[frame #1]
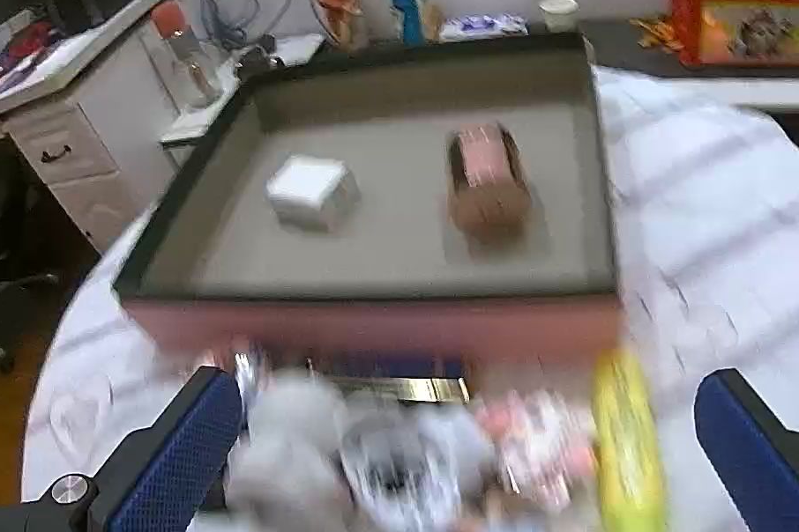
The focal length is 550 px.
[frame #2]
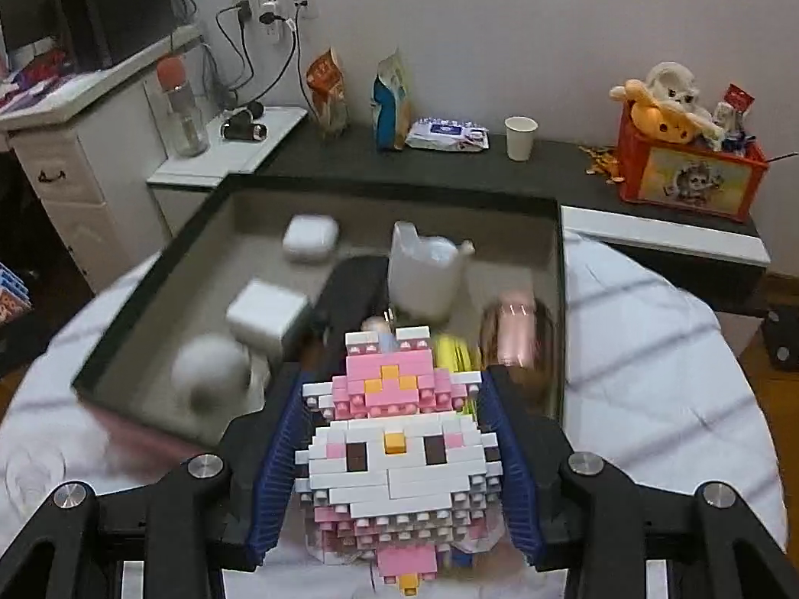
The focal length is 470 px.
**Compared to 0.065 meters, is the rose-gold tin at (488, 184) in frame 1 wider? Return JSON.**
{"estimate": false}

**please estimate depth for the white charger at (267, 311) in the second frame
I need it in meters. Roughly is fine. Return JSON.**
{"estimate_m": 0.32}

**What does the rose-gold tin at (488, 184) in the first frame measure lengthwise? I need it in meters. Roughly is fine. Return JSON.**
{"estimate_m": 0.07}

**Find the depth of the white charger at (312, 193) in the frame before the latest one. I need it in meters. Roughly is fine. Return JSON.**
{"estimate_m": 0.35}

